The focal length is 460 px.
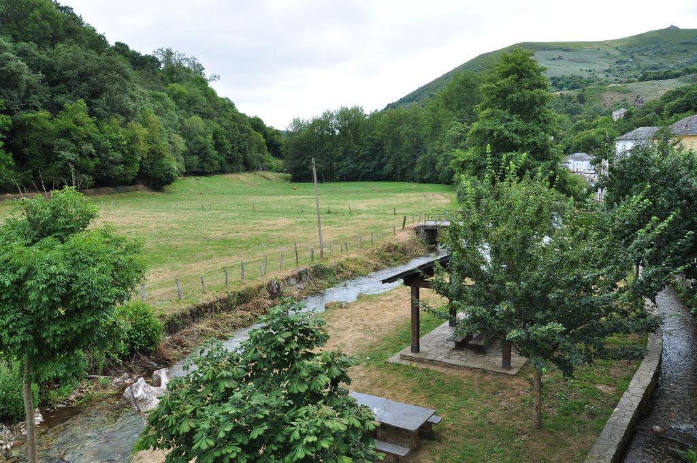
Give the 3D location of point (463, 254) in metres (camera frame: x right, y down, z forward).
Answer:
(2.23, 0.45, 8.94)

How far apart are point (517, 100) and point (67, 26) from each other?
70334mm

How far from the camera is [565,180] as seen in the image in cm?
2895

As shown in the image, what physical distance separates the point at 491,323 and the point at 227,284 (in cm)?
1417

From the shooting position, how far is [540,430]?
30.1ft

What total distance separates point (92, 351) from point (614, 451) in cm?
943

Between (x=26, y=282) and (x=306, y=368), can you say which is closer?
(x=306, y=368)

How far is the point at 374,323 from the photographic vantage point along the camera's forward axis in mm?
17406

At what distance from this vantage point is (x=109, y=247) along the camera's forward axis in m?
7.86

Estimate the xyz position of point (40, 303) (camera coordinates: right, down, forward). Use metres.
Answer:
(-4.48, 1.05, 6.74)

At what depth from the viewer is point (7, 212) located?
125 feet

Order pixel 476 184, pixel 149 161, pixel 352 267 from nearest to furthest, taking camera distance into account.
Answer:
pixel 476 184 → pixel 352 267 → pixel 149 161

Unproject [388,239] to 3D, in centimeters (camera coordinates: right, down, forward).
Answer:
(278, 55, 3228)

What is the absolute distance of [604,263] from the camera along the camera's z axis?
328 inches

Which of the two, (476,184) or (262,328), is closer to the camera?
(262,328)

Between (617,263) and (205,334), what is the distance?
44.9 ft

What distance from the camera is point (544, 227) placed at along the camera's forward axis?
882 cm

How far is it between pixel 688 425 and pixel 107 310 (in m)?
11.5

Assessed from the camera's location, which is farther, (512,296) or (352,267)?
(352,267)

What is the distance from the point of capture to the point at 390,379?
1207 centimetres

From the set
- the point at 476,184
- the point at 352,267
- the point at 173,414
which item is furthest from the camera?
the point at 352,267

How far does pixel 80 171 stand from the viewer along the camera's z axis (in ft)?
168

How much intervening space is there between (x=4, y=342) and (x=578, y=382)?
1168 cm
